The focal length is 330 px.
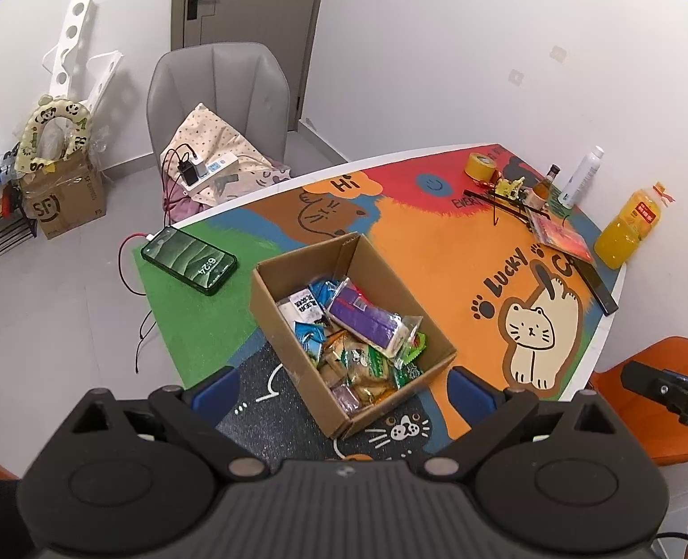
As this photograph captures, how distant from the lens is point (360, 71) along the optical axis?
5.067 ft

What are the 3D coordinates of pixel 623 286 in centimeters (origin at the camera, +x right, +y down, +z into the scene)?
(91.1, 1.2, 79.8)

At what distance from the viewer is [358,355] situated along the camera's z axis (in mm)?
373

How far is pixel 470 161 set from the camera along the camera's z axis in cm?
80.7

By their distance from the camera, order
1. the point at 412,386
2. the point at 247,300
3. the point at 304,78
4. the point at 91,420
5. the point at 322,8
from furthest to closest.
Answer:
1. the point at 304,78
2. the point at 322,8
3. the point at 247,300
4. the point at 412,386
5. the point at 91,420

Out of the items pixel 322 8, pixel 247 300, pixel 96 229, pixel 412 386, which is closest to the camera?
pixel 412 386

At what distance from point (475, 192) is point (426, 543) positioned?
0.846 m

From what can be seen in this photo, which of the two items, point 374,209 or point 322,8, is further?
point 322,8

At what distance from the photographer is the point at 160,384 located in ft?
3.342

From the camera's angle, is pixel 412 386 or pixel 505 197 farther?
pixel 505 197

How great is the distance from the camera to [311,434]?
0.364 meters

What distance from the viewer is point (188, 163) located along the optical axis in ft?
2.773

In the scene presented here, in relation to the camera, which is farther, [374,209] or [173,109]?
[173,109]

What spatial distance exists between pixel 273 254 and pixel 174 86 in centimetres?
75.3

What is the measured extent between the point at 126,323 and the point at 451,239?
122.3 cm

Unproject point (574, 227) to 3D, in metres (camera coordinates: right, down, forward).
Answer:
(0.696, -0.164, 0.822)

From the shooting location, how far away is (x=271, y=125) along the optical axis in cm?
101.9

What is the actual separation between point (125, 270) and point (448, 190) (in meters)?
1.347

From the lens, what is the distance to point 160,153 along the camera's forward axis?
0.858 m

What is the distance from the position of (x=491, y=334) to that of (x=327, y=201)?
387 mm

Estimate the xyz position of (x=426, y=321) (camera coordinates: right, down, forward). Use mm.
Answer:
(99, 50, 387)

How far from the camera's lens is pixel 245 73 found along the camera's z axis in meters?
0.913

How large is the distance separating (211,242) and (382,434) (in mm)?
392
